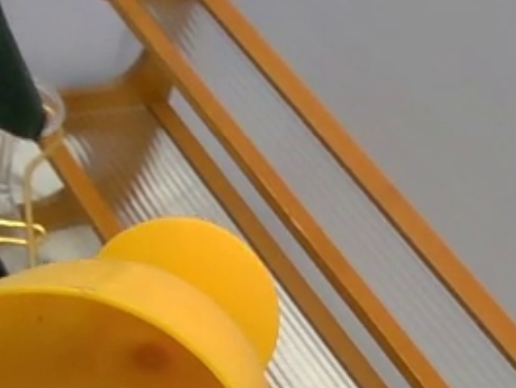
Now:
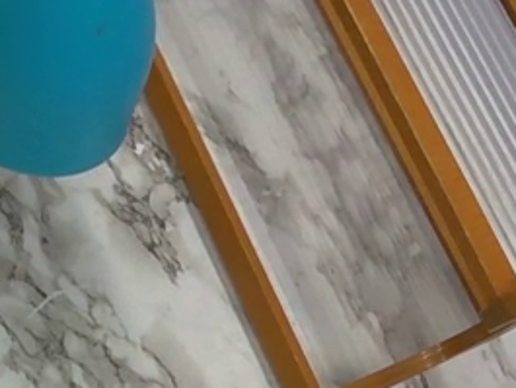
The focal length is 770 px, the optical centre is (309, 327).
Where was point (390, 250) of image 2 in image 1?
out of view
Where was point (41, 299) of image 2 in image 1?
out of view
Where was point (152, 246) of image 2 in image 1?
out of view
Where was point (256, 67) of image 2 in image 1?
out of view
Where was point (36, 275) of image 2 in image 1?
out of view
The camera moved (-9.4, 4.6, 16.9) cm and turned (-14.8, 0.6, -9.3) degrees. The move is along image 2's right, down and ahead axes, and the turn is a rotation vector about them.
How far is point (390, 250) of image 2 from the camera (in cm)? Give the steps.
In image 1: out of view, so can't triangulate
Depth ≈ 54.3 cm
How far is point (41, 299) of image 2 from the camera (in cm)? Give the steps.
In image 1: out of view, so can't triangulate
Depth ≈ 41.8 cm
